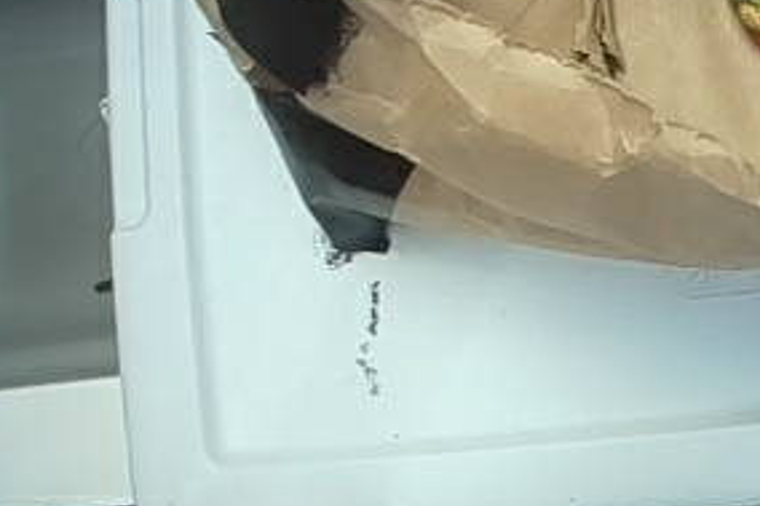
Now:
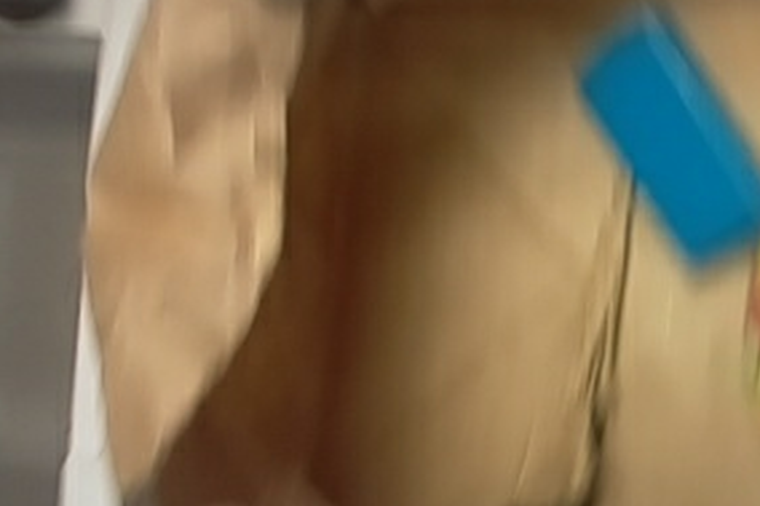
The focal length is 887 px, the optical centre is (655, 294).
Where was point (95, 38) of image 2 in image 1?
out of view
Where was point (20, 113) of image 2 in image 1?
out of view
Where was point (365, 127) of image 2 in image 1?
out of view
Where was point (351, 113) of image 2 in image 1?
out of view
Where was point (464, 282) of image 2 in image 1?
out of view
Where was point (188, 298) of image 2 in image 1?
out of view
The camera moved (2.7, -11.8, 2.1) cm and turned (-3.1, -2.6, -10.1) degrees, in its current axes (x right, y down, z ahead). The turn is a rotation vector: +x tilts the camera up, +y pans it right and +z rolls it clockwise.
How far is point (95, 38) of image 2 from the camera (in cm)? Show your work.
Same point in image 1: out of view, so can't triangulate
Depth by eye ≈ 29.0 cm
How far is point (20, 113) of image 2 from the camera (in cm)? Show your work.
Same point in image 1: out of view, so can't triangulate
Depth by eye ≈ 33.5 cm
